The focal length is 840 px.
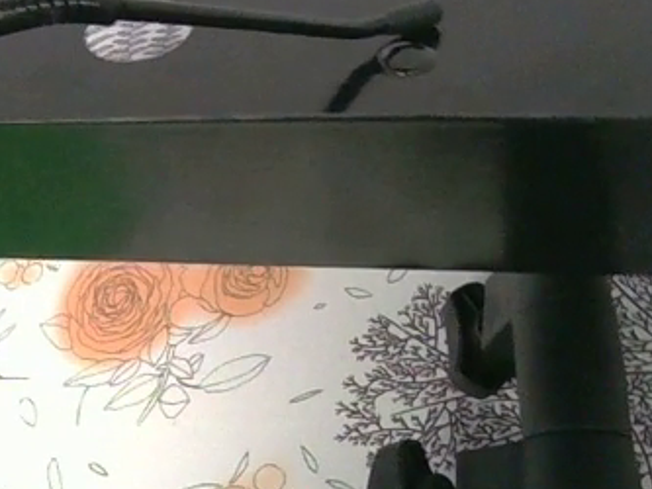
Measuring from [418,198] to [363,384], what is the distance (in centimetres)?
10.3

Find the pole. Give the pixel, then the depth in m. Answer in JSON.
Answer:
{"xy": [572, 427], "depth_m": 0.156}

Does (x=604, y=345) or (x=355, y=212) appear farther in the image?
(x=604, y=345)

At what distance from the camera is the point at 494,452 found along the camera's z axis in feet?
0.544

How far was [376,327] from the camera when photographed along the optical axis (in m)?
0.226

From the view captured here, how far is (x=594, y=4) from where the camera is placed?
16.4 centimetres

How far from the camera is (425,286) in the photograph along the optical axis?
229 millimetres

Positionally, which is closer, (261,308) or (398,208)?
(398,208)

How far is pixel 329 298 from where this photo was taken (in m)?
0.235

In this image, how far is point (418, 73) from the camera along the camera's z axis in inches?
5.97

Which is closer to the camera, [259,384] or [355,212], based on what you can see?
[355,212]

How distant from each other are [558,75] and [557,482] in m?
0.071

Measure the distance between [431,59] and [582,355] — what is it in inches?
2.44

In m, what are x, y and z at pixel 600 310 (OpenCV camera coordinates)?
(0.053, 0.013, 0.171)

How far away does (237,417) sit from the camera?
0.728 ft

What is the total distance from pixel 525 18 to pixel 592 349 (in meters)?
0.063

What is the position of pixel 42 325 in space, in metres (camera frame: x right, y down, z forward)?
(-0.090, 0.026, 0.256)

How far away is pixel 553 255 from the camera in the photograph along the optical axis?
130 mm
